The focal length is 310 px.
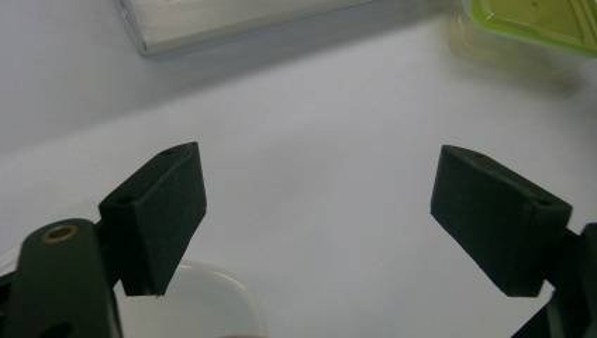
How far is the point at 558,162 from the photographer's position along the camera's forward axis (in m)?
0.292

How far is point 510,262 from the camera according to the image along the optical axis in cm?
7.8

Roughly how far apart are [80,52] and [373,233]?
25.9 centimetres

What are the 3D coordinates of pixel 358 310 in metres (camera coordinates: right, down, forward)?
(0.039, 0.092, 0.199)

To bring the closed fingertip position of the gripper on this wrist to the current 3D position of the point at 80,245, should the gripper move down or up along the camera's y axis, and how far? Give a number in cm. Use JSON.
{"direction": "down", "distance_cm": 2.1}

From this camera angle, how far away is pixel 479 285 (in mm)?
224

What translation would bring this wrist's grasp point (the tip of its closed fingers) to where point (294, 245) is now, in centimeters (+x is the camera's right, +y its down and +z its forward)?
(-0.7, 5.6, 10.0)

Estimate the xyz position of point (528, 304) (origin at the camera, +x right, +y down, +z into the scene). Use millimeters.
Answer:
(171, 101, 226)

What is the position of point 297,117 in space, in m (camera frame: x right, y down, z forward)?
(-0.001, -0.042, 0.249)

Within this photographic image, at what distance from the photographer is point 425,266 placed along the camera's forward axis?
8.70 inches

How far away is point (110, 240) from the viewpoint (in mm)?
72

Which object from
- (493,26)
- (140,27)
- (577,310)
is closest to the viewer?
(577,310)

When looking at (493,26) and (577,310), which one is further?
(493,26)

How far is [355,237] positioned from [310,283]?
0.046m

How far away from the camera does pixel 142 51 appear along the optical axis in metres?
0.237

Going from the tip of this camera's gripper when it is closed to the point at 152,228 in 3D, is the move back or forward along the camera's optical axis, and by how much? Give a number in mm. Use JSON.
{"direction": "back", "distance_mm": 33}

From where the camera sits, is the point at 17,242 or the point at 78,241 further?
the point at 17,242

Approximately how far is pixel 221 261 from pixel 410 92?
0.223 m

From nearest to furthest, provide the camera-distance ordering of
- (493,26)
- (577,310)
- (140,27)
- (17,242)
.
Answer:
(577,310)
(17,242)
(140,27)
(493,26)

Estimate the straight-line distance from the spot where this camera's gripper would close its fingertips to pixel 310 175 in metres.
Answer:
0.124

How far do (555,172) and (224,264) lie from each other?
1.012 feet

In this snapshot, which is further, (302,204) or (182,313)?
(302,204)

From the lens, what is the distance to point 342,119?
0.847 feet

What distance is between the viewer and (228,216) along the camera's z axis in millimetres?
206

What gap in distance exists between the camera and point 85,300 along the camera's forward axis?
0.169 ft

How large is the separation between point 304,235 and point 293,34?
187 mm

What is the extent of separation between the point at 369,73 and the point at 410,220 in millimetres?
140
